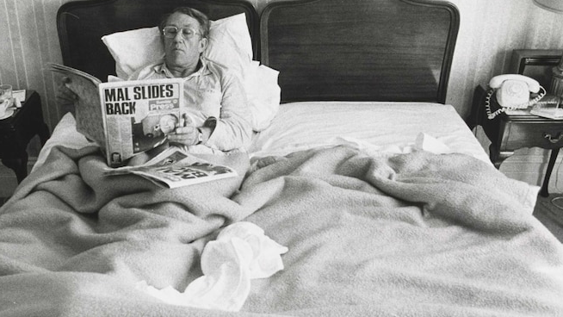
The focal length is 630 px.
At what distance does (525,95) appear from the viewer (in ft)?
8.25

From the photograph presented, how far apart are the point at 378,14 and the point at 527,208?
111 cm

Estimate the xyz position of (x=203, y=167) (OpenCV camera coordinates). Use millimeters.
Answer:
(-222, 26, 1776)

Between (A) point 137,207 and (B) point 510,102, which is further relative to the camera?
(B) point 510,102

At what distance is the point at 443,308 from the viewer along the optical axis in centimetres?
133

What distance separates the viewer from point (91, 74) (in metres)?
2.65

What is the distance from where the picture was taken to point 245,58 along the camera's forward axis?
2477 millimetres

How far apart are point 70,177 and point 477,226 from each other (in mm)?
1174

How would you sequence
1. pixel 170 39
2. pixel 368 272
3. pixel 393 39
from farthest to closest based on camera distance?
pixel 393 39, pixel 170 39, pixel 368 272

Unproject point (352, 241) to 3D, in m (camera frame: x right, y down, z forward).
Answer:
(0.19, 0.22, 1.64)

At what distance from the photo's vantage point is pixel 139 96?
72.1 inches

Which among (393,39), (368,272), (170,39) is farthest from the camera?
(393,39)

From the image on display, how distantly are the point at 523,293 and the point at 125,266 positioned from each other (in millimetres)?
898

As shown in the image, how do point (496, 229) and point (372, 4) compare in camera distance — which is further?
point (372, 4)

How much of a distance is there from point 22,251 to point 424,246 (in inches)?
40.2

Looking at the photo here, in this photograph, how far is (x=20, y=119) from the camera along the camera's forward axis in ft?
7.91

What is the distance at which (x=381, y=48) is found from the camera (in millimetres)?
2667

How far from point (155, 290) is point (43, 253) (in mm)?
368

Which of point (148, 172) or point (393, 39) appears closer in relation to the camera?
point (148, 172)

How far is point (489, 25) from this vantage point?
2.75m

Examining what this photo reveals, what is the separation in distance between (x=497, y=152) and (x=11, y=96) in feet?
6.44

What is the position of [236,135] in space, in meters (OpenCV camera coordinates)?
(-0.16, -0.08, 2.22)

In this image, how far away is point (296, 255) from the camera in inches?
62.2
